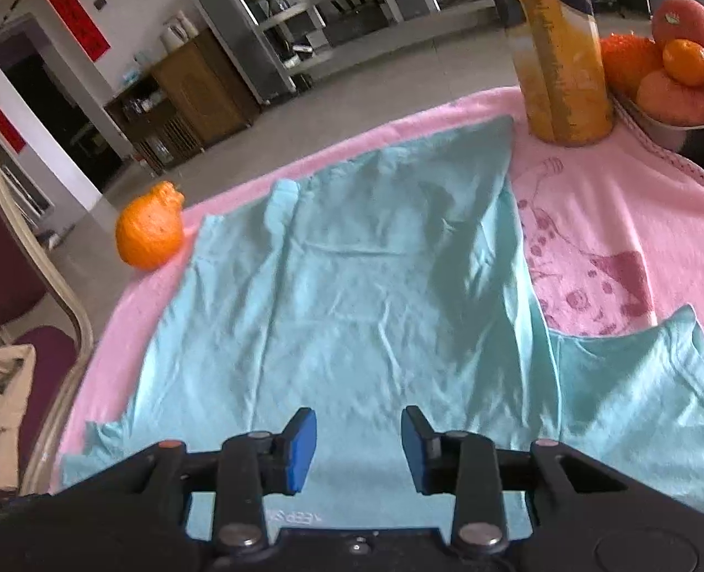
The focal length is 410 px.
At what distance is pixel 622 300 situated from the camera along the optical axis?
8.03 inches

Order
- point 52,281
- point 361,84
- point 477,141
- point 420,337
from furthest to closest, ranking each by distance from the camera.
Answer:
1. point 361,84
2. point 52,281
3. point 477,141
4. point 420,337

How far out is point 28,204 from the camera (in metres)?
2.938

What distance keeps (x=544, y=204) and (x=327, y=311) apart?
184 mm

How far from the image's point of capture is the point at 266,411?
26.6 centimetres

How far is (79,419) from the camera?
1.236ft

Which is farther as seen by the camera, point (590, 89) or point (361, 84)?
point (361, 84)

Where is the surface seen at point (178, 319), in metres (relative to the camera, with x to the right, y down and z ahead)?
(-0.174, 0.031, 0.388)

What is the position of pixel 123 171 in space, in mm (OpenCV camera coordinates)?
(-2037, -1063, 3194)

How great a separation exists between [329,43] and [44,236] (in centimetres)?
326.2

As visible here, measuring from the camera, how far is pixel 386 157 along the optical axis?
1.360ft

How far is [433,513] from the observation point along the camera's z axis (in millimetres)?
176

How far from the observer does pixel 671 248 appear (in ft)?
0.680

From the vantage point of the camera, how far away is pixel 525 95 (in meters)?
0.317

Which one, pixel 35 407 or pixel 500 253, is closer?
pixel 500 253

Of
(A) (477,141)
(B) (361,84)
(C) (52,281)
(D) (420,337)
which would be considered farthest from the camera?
(B) (361,84)

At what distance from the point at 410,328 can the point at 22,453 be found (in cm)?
47.3

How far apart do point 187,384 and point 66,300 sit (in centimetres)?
31.6

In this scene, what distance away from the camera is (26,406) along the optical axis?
37.3 cm

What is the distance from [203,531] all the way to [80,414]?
0.268 metres

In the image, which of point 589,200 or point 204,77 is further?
point 204,77

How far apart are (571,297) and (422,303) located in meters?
0.098

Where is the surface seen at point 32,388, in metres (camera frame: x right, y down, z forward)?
(-0.405, 0.118, 0.393)
